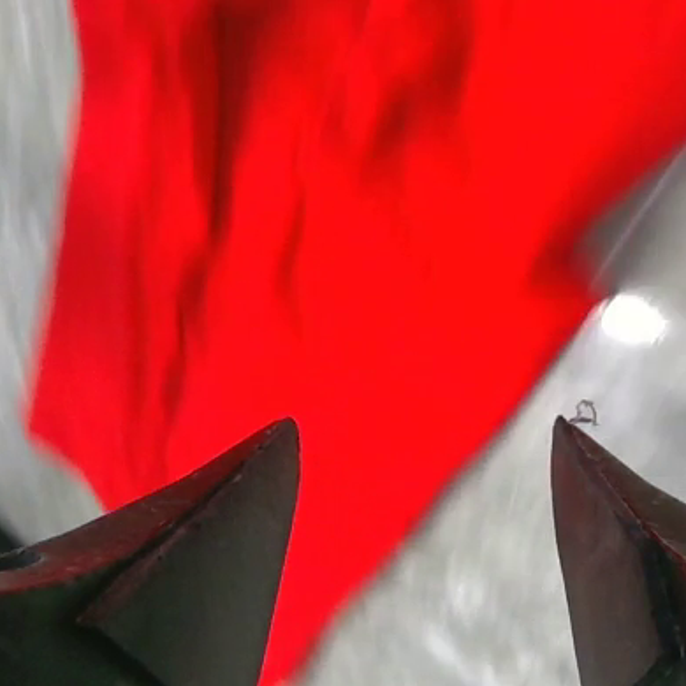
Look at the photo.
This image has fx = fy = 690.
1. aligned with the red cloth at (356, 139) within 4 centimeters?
yes
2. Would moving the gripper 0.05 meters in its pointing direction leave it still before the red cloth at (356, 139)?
yes
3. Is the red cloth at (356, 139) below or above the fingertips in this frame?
above
